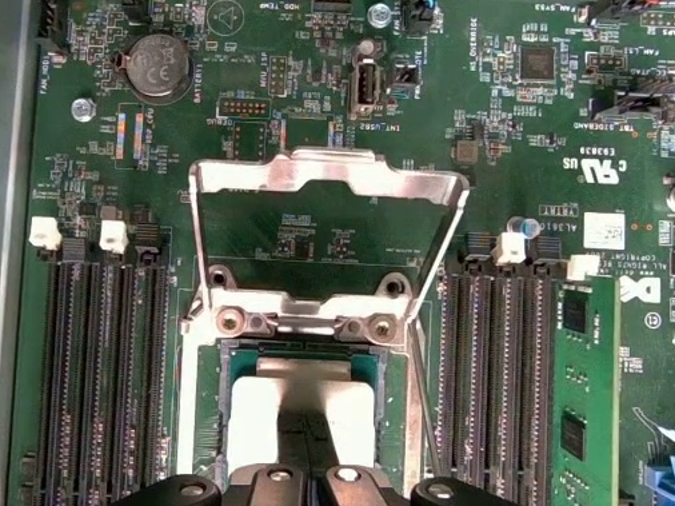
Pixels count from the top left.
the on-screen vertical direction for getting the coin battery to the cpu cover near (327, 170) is down
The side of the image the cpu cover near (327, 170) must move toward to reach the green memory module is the right.
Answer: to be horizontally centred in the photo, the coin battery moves right.
